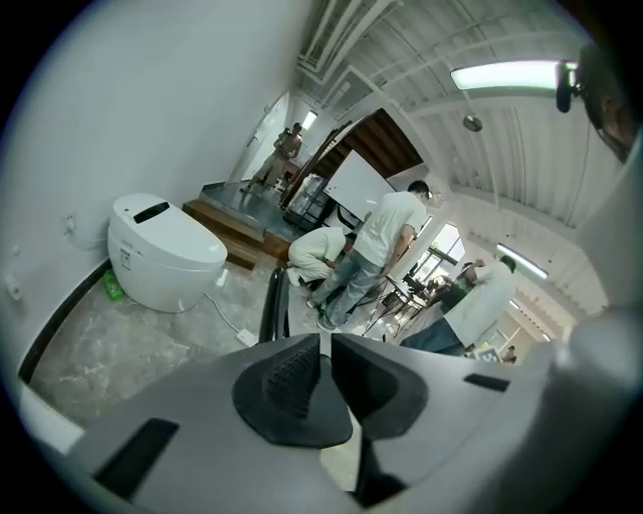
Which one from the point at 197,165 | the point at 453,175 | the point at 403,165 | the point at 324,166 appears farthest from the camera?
the point at 324,166

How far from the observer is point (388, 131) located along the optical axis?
2.023 metres

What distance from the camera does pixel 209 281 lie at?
0.721 m

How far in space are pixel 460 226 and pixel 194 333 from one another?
507.0 cm

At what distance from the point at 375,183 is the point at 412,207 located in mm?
1697

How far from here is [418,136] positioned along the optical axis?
165.2 cm

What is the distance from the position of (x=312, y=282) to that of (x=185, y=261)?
1.469m

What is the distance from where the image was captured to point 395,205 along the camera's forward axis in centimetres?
115.1

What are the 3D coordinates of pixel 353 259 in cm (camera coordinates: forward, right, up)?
(136.4, 27.0, -1.5)

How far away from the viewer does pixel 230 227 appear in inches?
60.21

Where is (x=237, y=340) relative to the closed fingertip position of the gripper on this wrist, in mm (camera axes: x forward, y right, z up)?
(717, -555, -478)

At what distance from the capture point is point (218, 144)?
1.256 meters

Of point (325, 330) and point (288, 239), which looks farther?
point (288, 239)

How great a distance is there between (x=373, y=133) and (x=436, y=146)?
1.091 meters

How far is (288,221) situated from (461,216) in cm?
395.5

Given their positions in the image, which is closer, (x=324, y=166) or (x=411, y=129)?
(x=411, y=129)

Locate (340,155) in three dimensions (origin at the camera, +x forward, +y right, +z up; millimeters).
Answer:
(2797, 345, 2136)

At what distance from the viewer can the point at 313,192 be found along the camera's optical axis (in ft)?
9.105

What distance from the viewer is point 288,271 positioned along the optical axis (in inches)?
69.68

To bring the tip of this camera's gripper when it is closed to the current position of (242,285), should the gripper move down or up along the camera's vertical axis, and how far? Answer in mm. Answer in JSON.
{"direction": "down", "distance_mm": 195}

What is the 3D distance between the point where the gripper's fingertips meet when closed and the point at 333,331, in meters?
1.516

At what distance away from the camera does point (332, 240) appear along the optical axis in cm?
161.4

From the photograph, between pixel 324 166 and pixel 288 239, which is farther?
pixel 324 166

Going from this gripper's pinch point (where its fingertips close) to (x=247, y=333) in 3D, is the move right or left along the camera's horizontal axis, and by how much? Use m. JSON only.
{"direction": "left", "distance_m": 0.518}

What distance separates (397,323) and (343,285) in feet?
6.632

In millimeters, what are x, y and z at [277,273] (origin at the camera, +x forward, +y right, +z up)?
(298, -92, -32)

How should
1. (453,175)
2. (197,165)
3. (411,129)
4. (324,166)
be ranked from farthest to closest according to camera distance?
(324,166) > (453,175) > (411,129) > (197,165)
